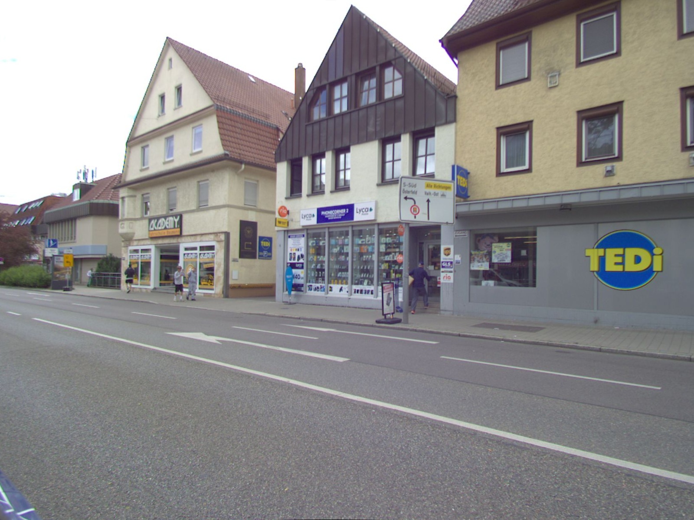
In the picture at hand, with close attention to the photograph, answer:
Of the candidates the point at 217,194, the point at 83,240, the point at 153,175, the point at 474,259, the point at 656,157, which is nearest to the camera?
the point at 656,157

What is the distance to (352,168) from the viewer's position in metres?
17.0

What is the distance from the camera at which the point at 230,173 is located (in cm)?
2236

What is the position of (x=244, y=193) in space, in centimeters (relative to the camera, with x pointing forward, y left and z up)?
(2315, 554, 348)

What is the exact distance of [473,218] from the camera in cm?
1375

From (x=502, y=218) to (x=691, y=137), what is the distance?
467 centimetres

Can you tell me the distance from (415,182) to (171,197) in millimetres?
19163

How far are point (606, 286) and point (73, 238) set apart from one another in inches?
1939

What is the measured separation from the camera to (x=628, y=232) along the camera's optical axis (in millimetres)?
11211

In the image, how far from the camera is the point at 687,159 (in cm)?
1054

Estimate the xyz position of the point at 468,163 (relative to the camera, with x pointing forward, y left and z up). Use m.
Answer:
(14.09, -3.90, 3.04)

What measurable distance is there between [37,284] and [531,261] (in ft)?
116

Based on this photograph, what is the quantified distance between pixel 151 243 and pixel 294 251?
1311 cm

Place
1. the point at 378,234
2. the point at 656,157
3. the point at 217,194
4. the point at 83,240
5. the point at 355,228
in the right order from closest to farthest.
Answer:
the point at 656,157 → the point at 355,228 → the point at 378,234 → the point at 217,194 → the point at 83,240

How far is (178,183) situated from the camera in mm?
25416

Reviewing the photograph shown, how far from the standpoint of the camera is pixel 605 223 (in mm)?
11530

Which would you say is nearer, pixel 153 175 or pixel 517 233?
pixel 517 233

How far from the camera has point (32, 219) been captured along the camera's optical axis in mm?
69474

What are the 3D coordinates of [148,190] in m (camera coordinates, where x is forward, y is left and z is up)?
(27.94, 13.06, 4.41)

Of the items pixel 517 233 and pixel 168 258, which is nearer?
pixel 517 233

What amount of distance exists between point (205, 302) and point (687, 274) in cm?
1814

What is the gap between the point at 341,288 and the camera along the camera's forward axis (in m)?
17.4

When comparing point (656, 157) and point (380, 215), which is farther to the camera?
point (380, 215)
